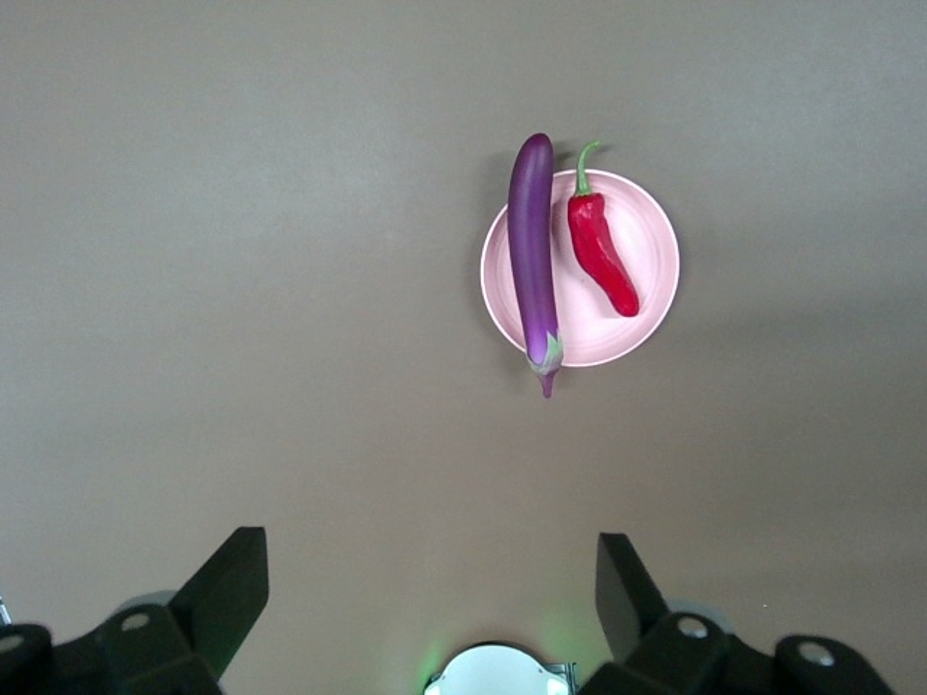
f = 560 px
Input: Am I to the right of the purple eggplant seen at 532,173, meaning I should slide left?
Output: no
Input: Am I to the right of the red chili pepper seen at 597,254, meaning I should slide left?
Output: no
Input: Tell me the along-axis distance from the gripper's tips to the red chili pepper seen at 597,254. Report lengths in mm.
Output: 398 millimeters
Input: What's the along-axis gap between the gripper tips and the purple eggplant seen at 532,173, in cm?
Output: 36 centimeters
